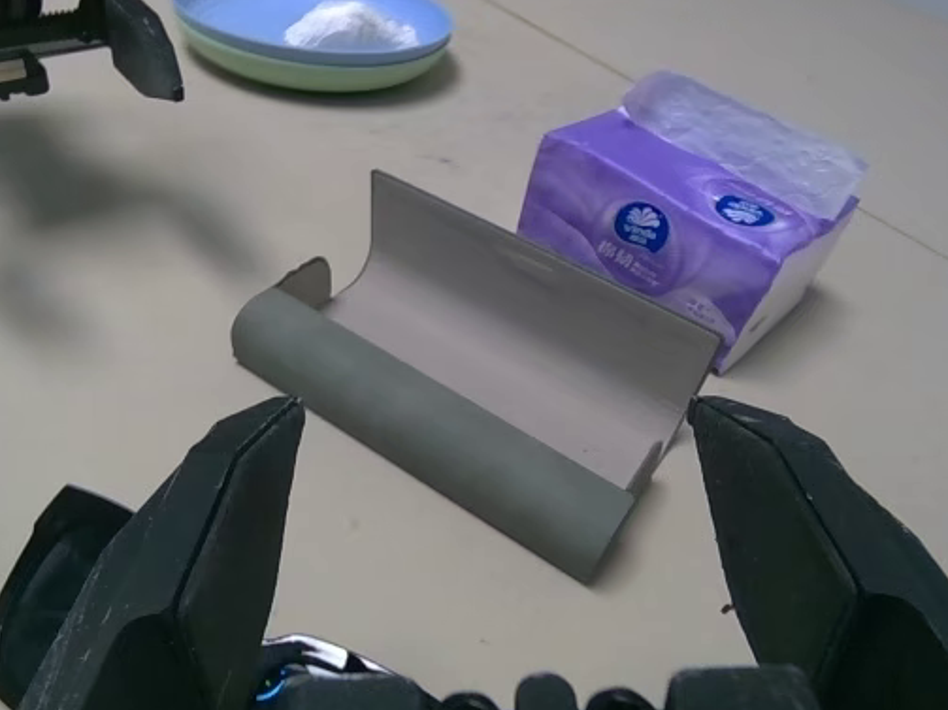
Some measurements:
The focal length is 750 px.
[request] Would pulling the white tissue to the right bring it closer to the centre of the photo?
[reply] no
[request] Is the pale green plate at 272,70 farther from the right or left edge of the photo?
[reply] right
[request] Suppose the pale green plate at 272,70 gets bumped leftward in the photo. Does that move it toward the centre?
[reply] no
[request] Reading the photo left to right like a line of English text, do you come to the white tissue after or before the photo's centre?
[reply] after
